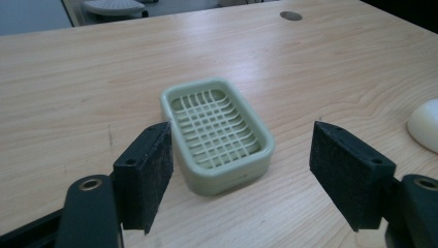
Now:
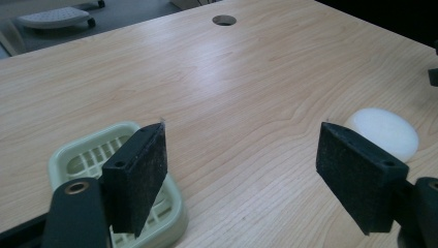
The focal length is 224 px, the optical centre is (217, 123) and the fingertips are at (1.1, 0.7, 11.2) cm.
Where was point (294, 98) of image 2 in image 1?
[361, 87]
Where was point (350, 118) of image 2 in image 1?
[416, 111]
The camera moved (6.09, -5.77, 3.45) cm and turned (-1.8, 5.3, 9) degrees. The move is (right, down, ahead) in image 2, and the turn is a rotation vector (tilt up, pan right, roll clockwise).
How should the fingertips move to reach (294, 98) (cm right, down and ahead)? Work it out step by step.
Match in image 1: (361, 87)
Lens distortion: small
With the camera's turn undone = (361, 87) rotated by (1.8, -5.3, -9) degrees = (327, 62)
Shift in y = 62 − 98 = -36 px
Pixels from centre = 62 − 123 = -61 px
Depth = (focal length × move down − pixels from centre × move ahead) / shift = (224 × (-5.77) − (-61) × 3.45) / (-36) = (-1292.48 − (-210.45)) / (-36) = -1082.03 / (-36) = 30.1 cm
Right of the camera = (x − centre x) × depth / focal length = (294 − 217) × 30.1 / 224 = 10.3 cm
Down from the camera = (y − centre y) × depth / focal length = (98 − 123) × 30.1 / 224 = -3.4 cm
Offset = (right, down, depth) − fingertips = (10.3, -3.4, 30.1) − (1.1, 0.7, 11.2) = (9.2, -4.1, 18.9) cm
Would the fingertips close on that exact spot? no
